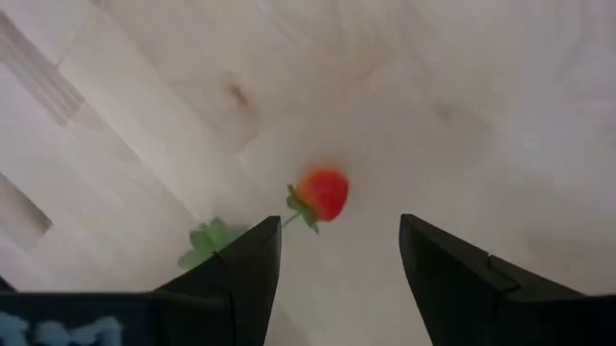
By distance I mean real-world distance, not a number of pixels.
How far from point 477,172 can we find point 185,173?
0.495 ft

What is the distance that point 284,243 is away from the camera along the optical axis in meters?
0.179

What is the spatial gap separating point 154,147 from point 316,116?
0.094m

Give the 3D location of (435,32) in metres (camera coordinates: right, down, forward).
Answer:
(0.051, -0.057, 0.124)

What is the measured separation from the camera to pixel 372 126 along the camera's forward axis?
0.472 ft

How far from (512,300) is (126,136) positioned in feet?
0.617

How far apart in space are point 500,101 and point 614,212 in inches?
2.88

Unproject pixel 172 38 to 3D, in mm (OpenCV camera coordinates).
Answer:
(-65, -65, 147)

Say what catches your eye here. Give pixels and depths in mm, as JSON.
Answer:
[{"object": "strawberry", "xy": [324, 193], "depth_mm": 159}]

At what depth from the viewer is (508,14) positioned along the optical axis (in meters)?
0.117

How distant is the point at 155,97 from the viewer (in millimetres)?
161

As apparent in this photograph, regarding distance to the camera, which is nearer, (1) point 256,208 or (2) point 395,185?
(2) point 395,185

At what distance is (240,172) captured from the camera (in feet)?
0.549

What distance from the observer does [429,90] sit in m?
0.133

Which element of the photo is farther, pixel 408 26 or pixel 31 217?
pixel 31 217

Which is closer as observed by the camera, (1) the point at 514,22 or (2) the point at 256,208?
(1) the point at 514,22

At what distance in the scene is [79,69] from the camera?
164 millimetres

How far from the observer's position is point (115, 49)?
155 mm
